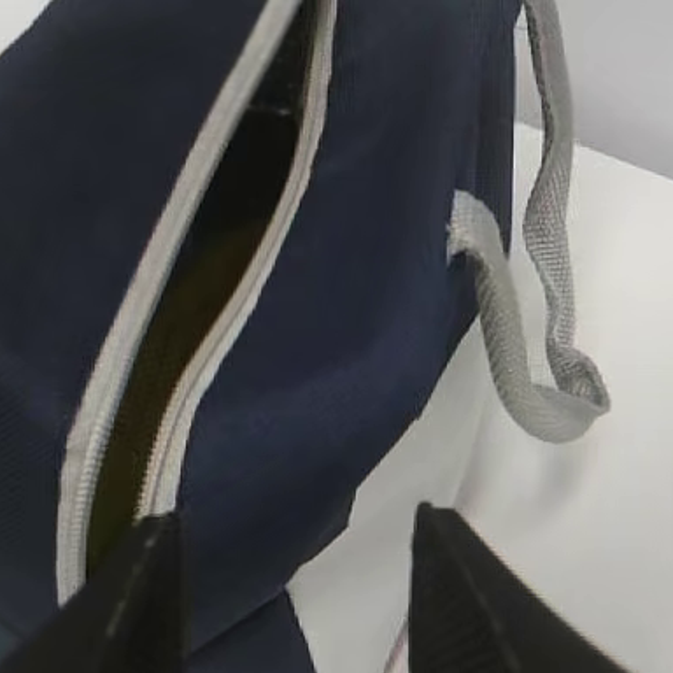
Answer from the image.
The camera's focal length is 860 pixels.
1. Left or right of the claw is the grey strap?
right
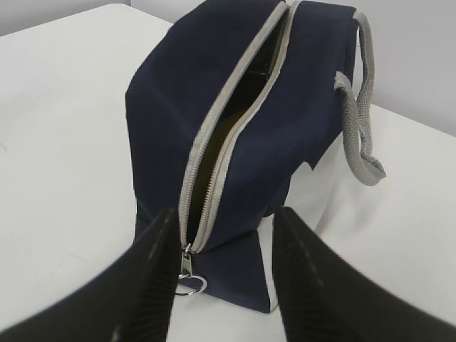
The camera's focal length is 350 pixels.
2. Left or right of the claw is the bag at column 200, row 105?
left
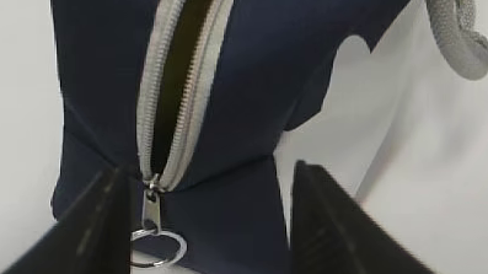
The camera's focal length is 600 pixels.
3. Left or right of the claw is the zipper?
left
